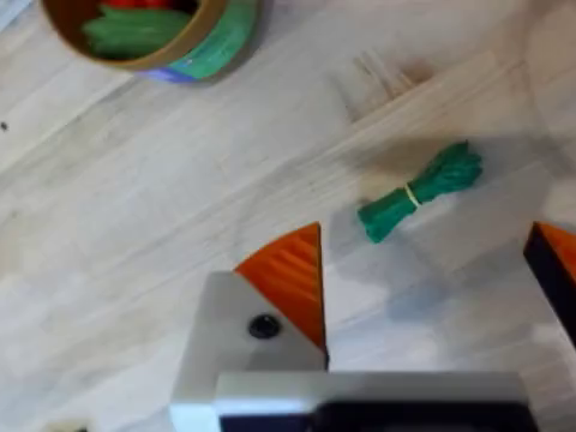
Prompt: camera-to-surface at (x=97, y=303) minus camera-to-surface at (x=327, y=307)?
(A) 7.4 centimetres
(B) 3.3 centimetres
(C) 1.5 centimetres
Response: A

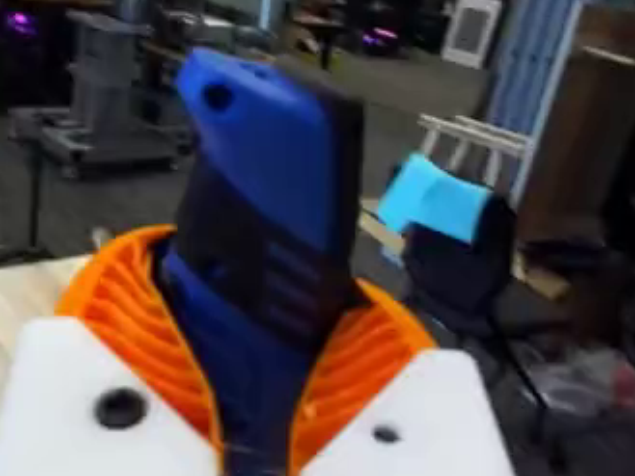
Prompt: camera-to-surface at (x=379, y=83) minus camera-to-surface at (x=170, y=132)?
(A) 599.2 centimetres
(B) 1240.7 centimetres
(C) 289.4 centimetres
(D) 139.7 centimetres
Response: C

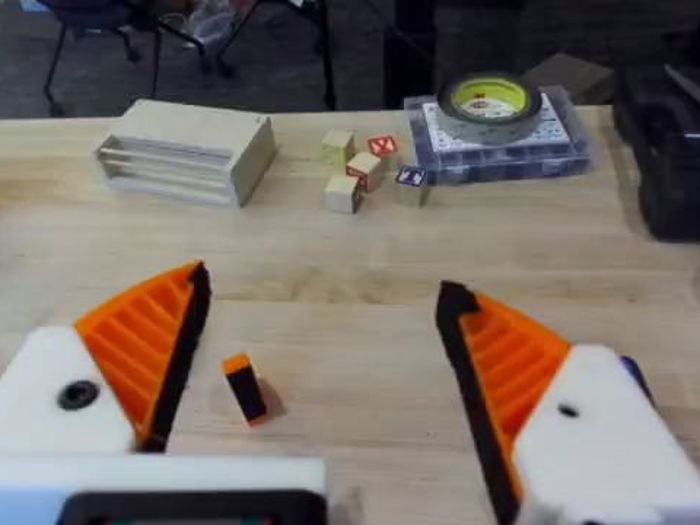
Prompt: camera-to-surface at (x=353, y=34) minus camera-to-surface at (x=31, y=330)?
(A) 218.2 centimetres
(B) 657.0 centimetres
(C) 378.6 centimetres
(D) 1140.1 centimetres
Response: A

